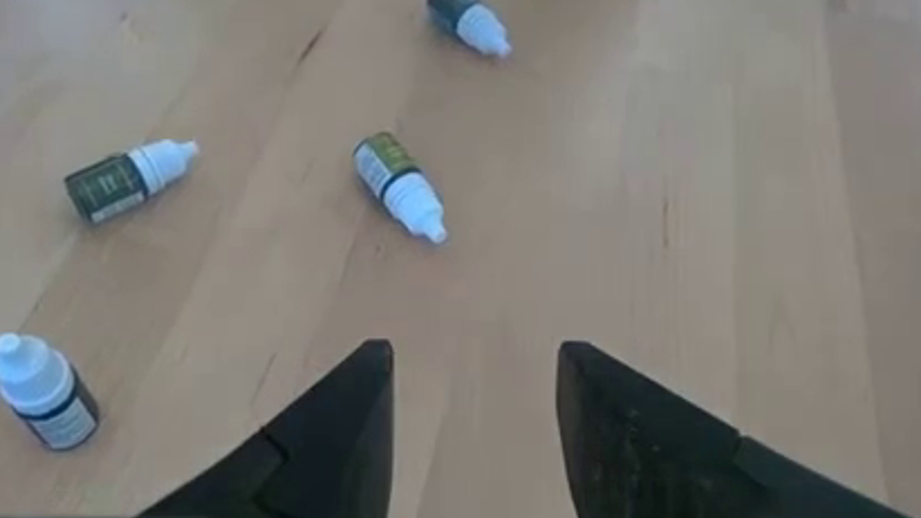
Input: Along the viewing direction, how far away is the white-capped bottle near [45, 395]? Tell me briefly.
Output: About 19.0 cm from the camera.
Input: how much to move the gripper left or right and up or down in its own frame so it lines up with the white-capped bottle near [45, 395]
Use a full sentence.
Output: It's 10.5 cm to the left and 4.2 cm down in the gripper's frame.
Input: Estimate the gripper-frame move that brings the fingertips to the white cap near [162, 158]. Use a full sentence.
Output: Head 9.9 cm to the left, 0.3 cm up and 16.4 cm forward.
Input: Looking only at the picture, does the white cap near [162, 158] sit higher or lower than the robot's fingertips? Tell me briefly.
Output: The white cap near [162, 158] is higher in the picture.
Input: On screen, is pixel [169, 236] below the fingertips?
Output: No.
